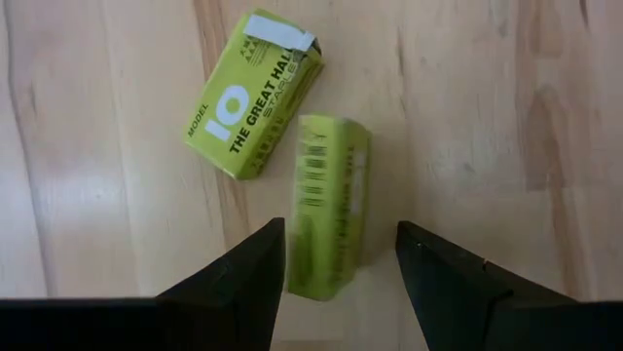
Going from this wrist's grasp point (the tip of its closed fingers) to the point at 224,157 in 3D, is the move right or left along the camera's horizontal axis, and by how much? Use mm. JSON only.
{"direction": "left", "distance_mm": 42}

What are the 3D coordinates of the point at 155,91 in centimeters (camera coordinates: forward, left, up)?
(13.3, 6.8, 3.7)

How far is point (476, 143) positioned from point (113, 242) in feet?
0.501

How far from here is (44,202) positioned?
0.486 ft

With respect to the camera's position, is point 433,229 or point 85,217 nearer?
point 433,229

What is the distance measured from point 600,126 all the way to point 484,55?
0.135ft

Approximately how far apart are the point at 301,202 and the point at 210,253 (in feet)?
0.177

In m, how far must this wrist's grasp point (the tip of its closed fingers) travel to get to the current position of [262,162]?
0.040

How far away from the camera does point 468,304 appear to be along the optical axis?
65mm

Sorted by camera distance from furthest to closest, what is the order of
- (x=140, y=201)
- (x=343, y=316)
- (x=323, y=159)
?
(x=140, y=201) → (x=343, y=316) → (x=323, y=159)

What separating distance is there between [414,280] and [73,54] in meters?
0.173

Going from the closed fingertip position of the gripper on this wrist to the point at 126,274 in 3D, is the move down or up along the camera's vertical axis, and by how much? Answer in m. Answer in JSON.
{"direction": "down", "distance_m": 0.023}

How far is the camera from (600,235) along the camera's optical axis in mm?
97

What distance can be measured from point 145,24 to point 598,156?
0.176m

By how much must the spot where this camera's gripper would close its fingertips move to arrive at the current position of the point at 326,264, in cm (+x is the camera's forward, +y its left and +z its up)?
(-1.5, 0.6, -0.7)

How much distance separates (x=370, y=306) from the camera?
113 millimetres

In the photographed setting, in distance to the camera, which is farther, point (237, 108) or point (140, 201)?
point (140, 201)

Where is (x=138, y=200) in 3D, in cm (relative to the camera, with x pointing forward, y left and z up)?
(13.6, 7.6, -0.9)

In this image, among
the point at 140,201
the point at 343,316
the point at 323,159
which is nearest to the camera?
the point at 323,159

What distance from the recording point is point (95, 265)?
0.141 metres

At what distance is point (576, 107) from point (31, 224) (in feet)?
0.751

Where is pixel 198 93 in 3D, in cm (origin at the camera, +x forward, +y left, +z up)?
(12.9, 4.8, 3.5)

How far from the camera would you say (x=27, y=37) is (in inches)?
5.91

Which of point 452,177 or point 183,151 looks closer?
point 452,177

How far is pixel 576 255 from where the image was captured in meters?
0.098

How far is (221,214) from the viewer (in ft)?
0.414

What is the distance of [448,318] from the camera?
0.074 metres
